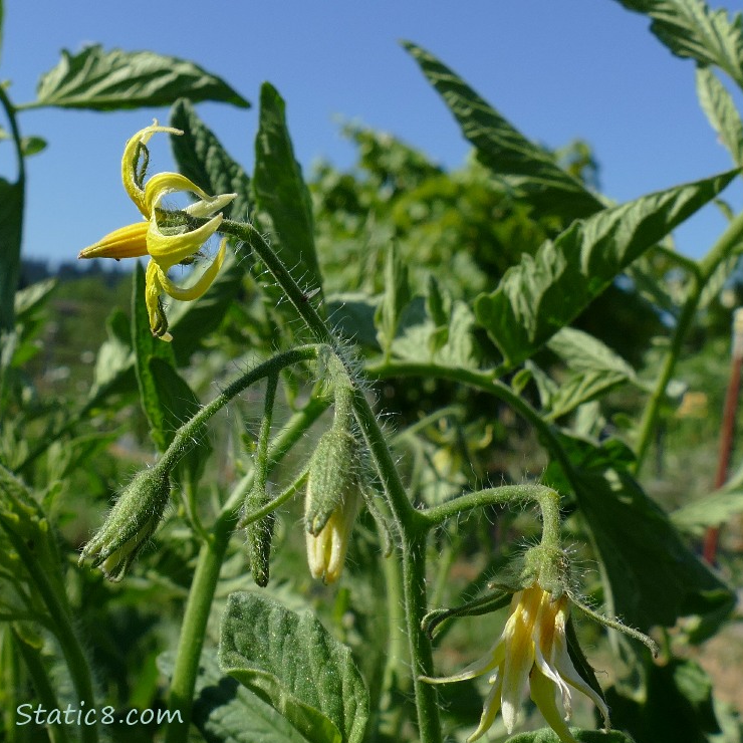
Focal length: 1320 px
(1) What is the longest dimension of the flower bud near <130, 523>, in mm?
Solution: 14 millimeters.
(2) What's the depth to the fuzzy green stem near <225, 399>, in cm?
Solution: 15.4 centimeters.
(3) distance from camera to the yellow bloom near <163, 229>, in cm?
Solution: 15.5 centimeters.
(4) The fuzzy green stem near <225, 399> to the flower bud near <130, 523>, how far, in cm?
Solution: 2.0 centimeters.
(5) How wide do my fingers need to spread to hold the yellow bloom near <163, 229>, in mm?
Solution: 17 millimeters.
